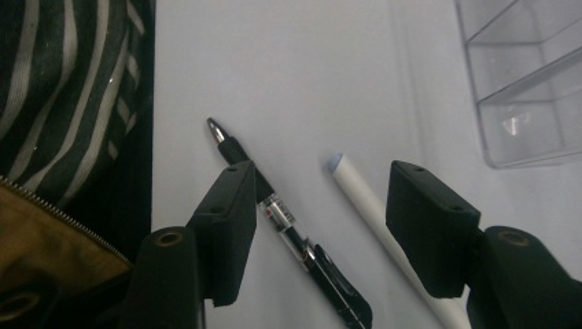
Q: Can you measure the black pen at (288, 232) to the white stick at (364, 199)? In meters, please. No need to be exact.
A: 0.04 meters
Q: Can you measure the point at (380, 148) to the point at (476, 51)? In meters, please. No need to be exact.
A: 0.10 meters
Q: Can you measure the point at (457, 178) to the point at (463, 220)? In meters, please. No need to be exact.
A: 0.13 meters
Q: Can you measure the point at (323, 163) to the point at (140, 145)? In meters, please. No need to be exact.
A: 0.16 meters
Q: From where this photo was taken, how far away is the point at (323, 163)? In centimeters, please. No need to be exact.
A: 17 centimeters
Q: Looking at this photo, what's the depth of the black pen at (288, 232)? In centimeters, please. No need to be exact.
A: 16 centimeters
